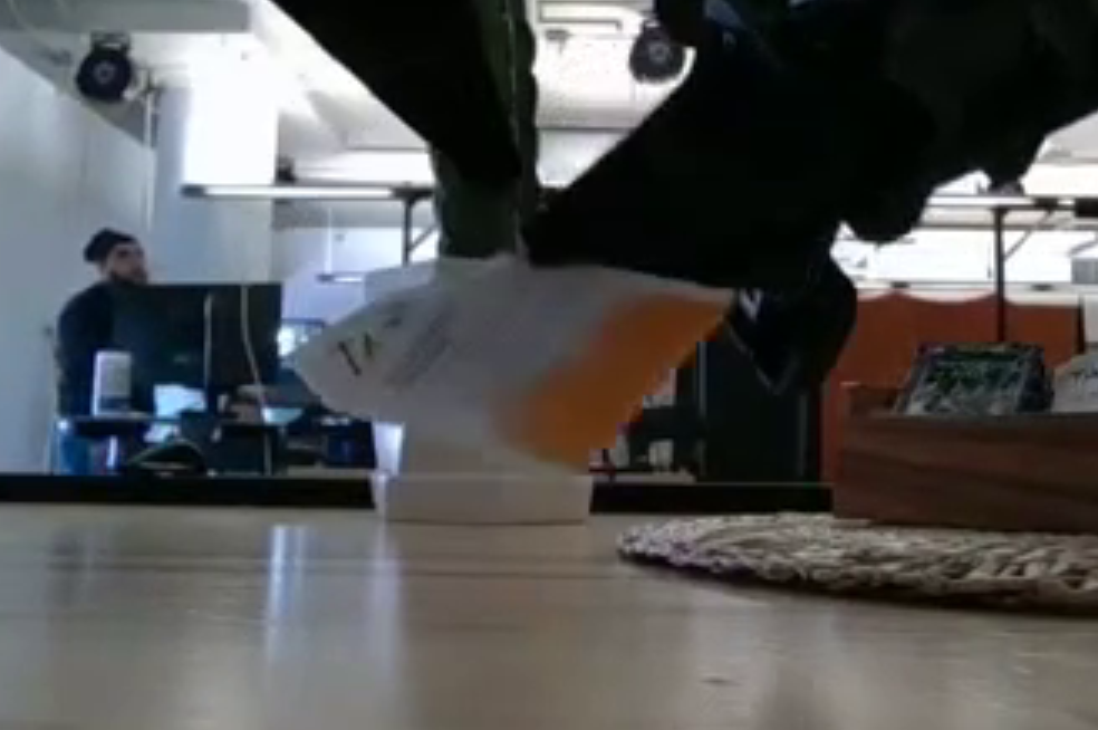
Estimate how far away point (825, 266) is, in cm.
33.3
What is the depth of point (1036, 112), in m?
0.289
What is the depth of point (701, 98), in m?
0.271
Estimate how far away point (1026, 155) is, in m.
0.307
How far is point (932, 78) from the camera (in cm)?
26.6
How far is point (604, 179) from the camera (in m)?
0.265
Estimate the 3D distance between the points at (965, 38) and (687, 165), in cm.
7.8
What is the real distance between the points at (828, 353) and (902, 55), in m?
0.101
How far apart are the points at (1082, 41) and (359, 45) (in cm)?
17.8
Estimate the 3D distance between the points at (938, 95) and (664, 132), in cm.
6.6
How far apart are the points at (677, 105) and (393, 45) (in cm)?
7.0
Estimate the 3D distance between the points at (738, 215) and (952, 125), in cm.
5.9
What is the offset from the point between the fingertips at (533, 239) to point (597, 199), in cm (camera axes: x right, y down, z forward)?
1.5, -0.9, -0.4
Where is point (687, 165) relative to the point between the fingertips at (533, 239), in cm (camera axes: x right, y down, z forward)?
3.7, -1.7, -0.4
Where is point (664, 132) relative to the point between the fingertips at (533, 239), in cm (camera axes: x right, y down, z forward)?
3.2, -2.6, 0.1
